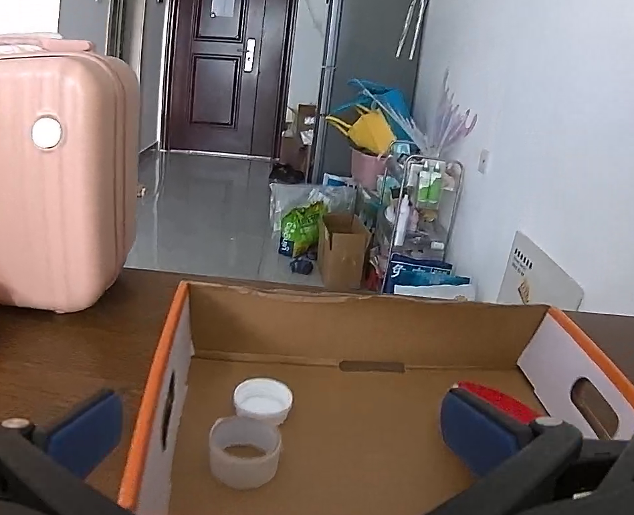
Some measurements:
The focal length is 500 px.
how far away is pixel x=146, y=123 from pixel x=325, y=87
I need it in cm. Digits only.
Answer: 201
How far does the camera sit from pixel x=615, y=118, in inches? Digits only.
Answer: 40
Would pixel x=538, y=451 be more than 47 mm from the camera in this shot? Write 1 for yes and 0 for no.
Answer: 1
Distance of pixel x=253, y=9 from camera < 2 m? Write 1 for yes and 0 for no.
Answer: 0
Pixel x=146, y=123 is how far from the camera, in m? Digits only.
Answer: 4.14
